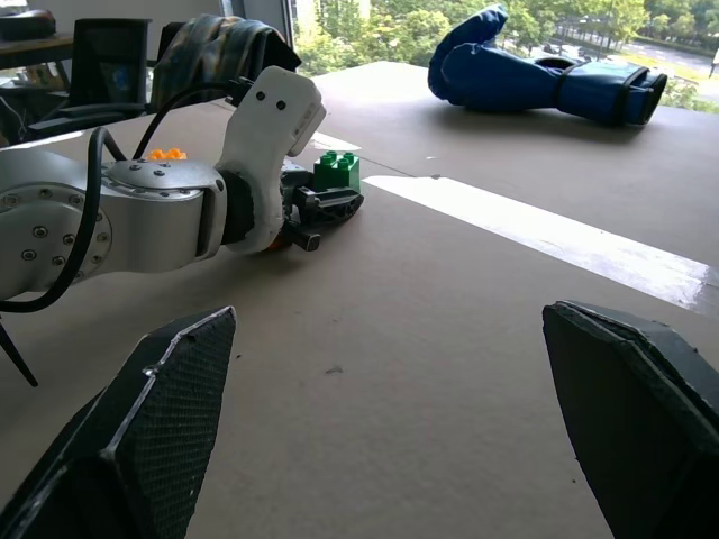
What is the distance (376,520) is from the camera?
169mm

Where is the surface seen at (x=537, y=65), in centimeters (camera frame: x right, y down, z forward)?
(22.8, -25.0, 54.0)

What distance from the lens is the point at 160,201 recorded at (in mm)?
229

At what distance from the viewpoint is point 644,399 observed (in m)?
0.065

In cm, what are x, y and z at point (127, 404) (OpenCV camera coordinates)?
(-3.2, 1.9, 6.2)

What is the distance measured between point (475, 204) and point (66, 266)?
29.7 centimetres

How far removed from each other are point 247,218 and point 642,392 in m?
0.247

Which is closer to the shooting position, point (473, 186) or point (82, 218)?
point (82, 218)

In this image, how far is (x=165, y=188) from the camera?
23.5 cm

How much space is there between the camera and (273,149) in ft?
0.898

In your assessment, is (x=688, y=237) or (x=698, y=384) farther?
(x=688, y=237)

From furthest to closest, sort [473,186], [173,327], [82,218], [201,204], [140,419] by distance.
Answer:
[473,186] > [201,204] > [82,218] > [173,327] > [140,419]

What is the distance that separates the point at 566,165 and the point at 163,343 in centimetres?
44.5

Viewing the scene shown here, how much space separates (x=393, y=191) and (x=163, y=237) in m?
0.224

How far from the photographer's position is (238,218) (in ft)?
0.912

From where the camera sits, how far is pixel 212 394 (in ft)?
0.284

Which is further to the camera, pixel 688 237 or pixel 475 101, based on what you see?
pixel 475 101

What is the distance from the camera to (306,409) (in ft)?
0.701

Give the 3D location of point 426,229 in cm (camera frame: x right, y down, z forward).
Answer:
(5.7, -3.0, 34.6)

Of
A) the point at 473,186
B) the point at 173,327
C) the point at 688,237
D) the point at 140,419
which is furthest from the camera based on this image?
the point at 473,186

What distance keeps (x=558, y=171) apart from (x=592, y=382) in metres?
0.393

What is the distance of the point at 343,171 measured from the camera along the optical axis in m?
0.358

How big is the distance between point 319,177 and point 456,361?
0.198m
